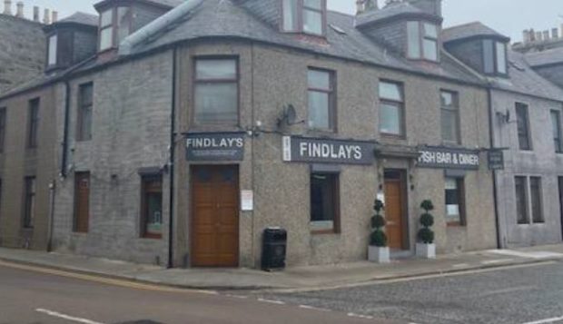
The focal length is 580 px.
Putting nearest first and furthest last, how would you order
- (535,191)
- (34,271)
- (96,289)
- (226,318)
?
(226,318) → (96,289) → (34,271) → (535,191)

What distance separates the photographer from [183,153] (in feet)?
52.7

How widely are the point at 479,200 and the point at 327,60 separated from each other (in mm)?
8455

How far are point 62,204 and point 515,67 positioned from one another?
2055 cm

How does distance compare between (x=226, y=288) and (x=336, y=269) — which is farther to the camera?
(x=336, y=269)

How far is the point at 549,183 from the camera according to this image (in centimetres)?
2494

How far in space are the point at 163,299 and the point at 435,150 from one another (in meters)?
12.5

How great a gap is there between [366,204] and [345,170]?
1.37 meters

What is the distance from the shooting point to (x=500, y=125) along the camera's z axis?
2327cm

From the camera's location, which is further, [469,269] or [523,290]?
[469,269]

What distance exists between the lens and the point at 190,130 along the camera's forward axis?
16.2 m

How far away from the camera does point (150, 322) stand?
857 centimetres

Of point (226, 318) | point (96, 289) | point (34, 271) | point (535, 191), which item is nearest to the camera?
point (226, 318)

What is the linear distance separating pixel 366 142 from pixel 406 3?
7.35 meters

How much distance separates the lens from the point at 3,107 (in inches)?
976

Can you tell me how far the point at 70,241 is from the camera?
64.6 feet

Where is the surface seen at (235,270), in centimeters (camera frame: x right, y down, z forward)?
(-120, 284, 1519)

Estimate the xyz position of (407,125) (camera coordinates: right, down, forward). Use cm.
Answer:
(432, -125, 2000)

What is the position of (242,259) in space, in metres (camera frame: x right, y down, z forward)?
(-1.03, 2.60, 15.59)

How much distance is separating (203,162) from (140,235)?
10.4ft

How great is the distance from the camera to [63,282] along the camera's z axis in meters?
13.4

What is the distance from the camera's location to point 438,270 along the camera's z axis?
16031 millimetres

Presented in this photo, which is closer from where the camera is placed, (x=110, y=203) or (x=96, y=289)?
(x=96, y=289)
